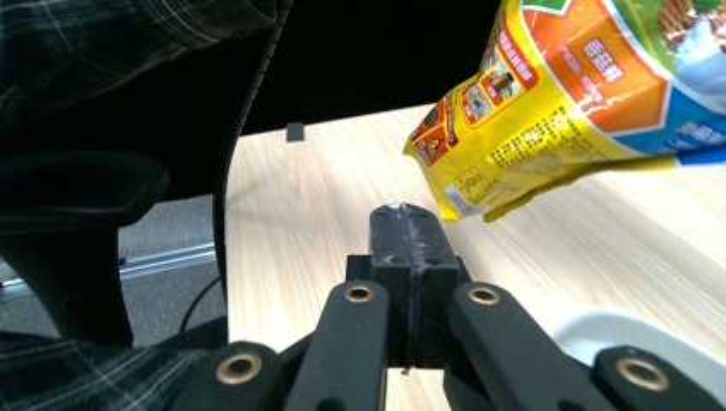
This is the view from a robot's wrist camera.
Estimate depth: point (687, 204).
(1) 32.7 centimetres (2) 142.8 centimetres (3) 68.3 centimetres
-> (1)
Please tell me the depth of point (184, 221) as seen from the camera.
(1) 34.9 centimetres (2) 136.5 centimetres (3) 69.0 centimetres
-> (2)
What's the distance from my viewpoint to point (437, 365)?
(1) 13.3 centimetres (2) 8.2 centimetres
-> (2)
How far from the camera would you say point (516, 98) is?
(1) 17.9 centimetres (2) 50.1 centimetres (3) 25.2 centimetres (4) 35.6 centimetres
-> (1)
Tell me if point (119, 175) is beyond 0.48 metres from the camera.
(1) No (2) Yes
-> (1)
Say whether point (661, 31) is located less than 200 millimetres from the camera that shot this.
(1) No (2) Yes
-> (2)
